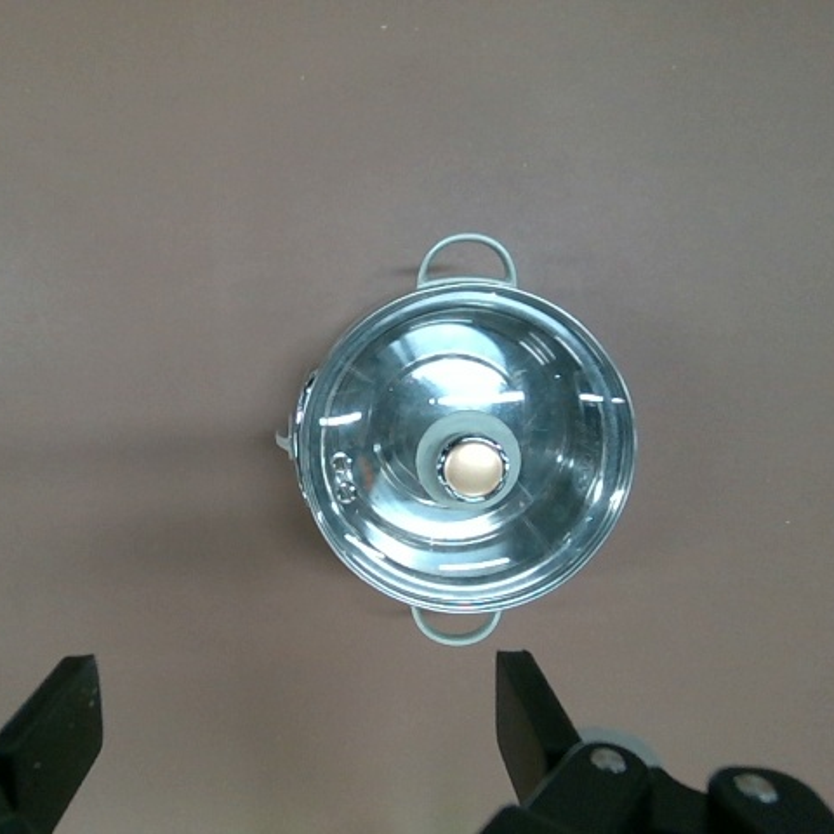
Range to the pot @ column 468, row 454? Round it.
About 0.43 m
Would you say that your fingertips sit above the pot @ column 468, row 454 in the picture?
No
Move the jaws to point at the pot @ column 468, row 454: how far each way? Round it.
0.09 m right, 0.01 m up
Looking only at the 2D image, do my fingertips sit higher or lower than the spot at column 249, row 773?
Higher
